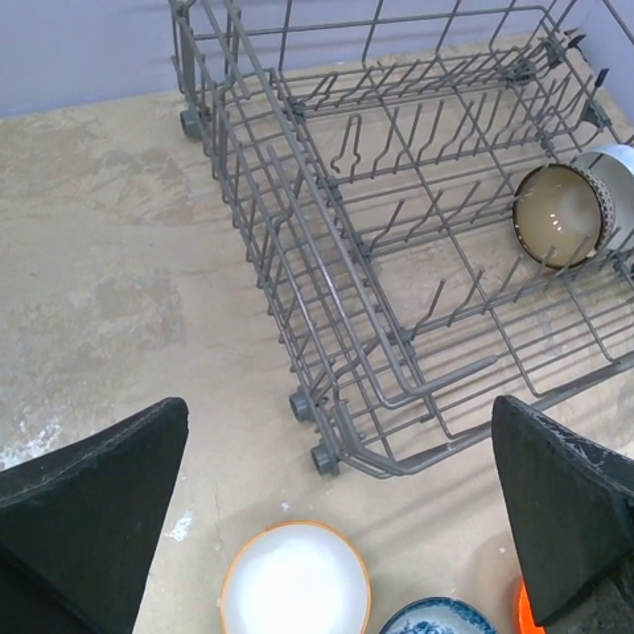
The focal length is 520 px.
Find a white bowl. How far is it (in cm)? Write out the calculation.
Location: (297, 580)
Edge pixels: (226, 577), (367, 577)
Span in the image = 367 - 226 = 141 px
Real span ≈ 10.9 cm
Distance from the camera = focal length × real span / span in the image = 520 × 10.9 / 141 = 40.2 cm
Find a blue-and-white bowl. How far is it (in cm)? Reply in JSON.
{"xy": [435, 614], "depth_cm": 42.5}
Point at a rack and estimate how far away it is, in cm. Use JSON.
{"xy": [370, 171], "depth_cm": 59.7}
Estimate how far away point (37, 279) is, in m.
0.47
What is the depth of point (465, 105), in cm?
65.5
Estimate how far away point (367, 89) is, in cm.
62.9
